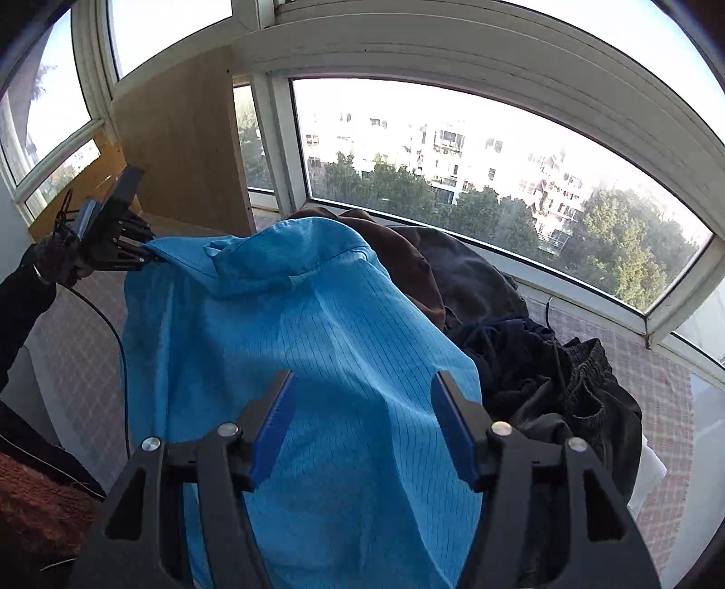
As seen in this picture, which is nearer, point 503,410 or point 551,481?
point 551,481

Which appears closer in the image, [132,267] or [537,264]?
[132,267]

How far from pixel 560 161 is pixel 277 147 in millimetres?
487

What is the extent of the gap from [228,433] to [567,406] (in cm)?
30.1

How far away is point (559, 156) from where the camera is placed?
27.9 centimetres

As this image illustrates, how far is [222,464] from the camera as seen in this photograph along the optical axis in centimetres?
5.8

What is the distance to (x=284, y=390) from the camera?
0.333 ft

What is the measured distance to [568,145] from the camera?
0.257 metres

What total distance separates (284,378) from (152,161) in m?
0.614

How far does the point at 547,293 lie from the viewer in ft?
1.463

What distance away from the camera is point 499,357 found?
11.59 inches

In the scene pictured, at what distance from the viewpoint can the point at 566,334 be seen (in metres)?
0.396

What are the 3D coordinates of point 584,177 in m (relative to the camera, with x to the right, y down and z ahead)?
(0.318, -0.179, 0.278)

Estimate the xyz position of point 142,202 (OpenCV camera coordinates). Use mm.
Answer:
(-595, -266, 533)

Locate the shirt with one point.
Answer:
(317, 363)

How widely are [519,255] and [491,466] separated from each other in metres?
0.484

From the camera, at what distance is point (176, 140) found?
1.179 ft

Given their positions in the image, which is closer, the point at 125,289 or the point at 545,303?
the point at 125,289
